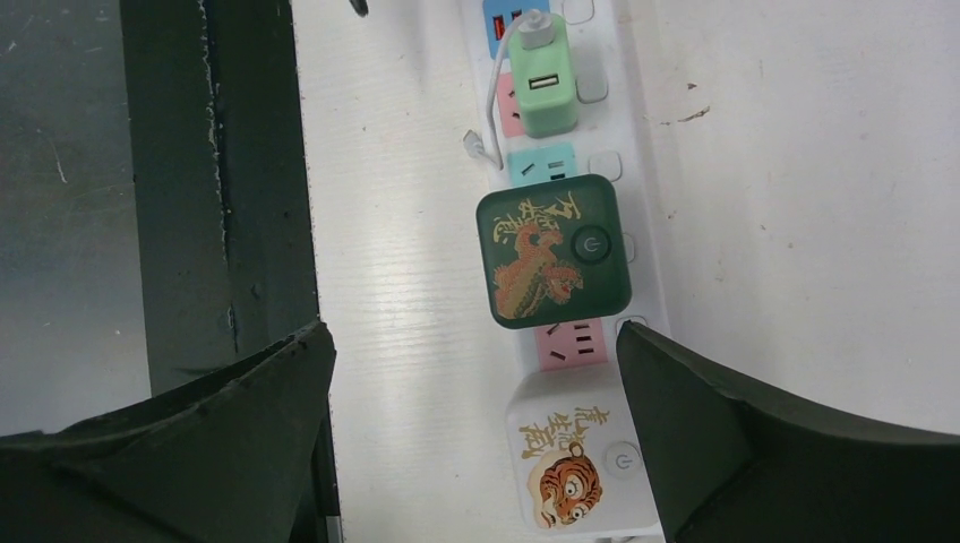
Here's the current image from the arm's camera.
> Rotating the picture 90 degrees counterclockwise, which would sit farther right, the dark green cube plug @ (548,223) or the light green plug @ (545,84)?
The dark green cube plug.
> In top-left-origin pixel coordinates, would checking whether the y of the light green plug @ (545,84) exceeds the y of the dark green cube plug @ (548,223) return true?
No.
